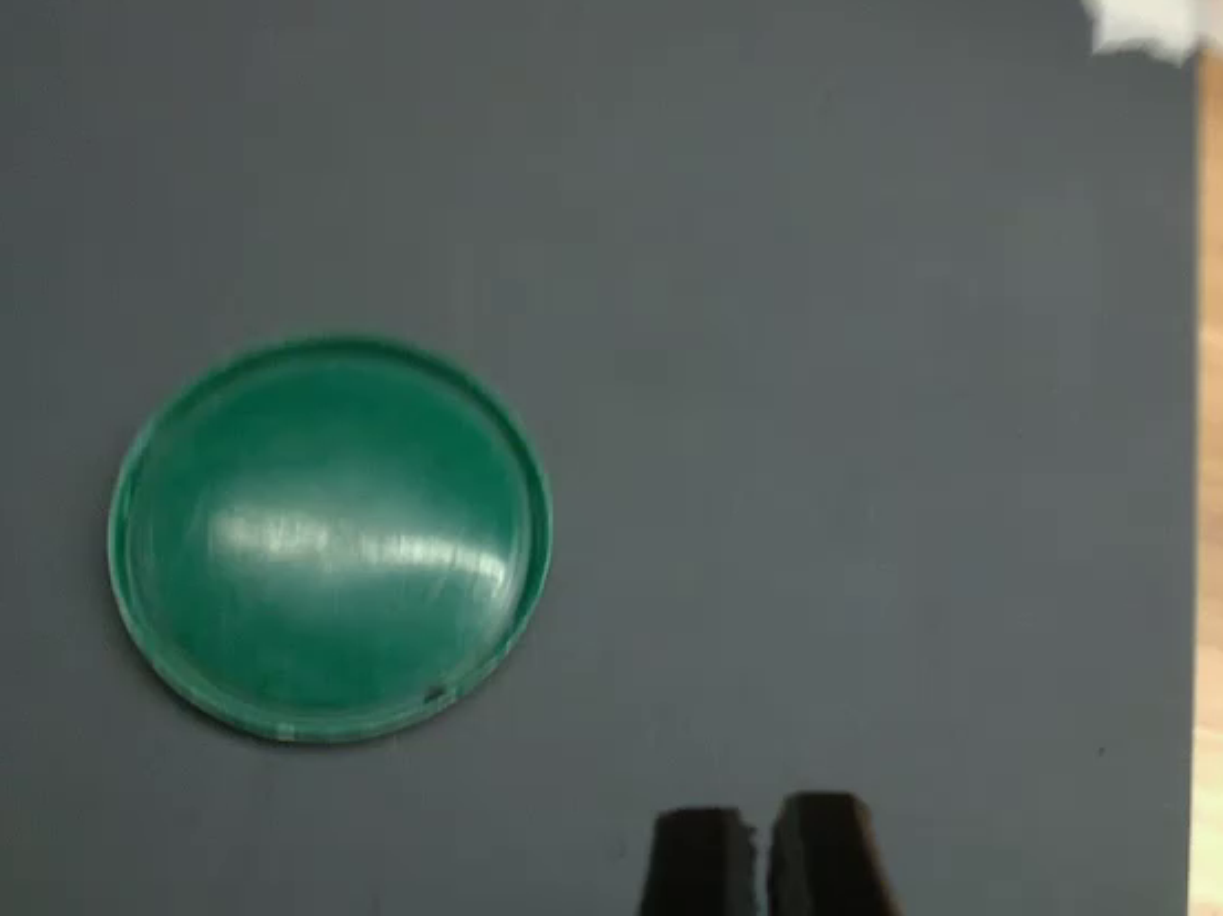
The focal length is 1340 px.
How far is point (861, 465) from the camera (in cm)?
32.3
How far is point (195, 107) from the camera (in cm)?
32.1
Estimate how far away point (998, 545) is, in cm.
32.3
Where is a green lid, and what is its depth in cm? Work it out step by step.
Pixel: (330, 534)
Opposite edges: (109, 540), (549, 540)
Size in the image = 549 - 109 = 440 px
Actual size ≈ 8.7 cm
Depth = focal length · actual size / size in the image = 1340 · 8.7 / 440 = 26.5 cm
